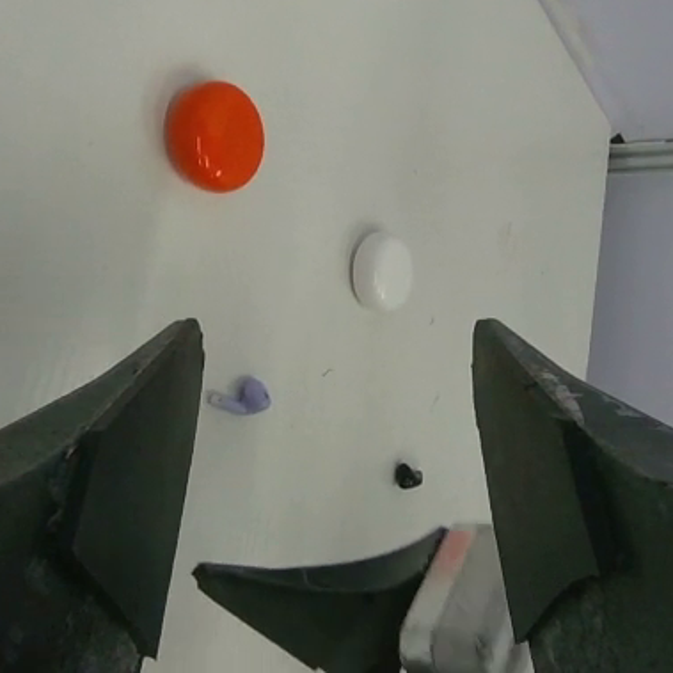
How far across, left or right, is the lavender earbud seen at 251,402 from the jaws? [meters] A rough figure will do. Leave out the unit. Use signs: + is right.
-0.04
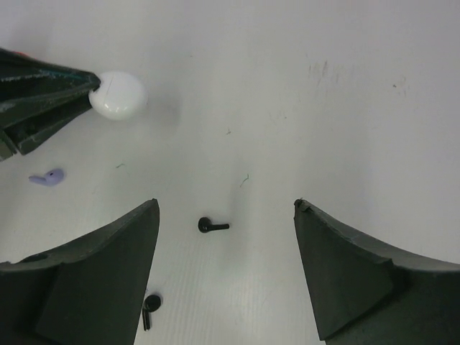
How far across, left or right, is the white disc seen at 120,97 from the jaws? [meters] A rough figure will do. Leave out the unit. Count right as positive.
-0.09
